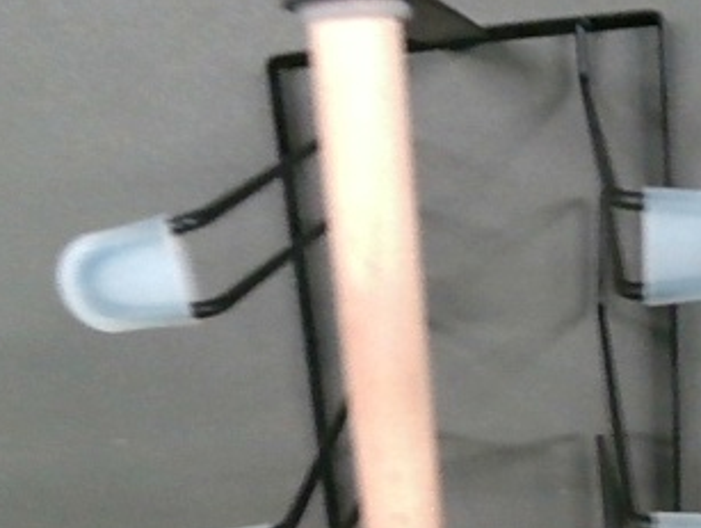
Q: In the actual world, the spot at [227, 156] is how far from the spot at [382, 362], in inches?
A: About 8.1 in
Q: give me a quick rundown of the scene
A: A black wire frame with capped prongs sits against a plain grey surface. A long, pale pinkish-tan bar runs top to bottom in front of it, and the image is a bit blurry.
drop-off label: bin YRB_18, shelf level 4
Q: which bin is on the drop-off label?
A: YRB_18
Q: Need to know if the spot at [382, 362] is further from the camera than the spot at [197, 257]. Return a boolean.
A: False
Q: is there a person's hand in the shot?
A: No, none visible.
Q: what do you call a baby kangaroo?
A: A joey
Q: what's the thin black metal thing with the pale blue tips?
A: It looks like a wire rack or holder with pale blue caps on its prongs.
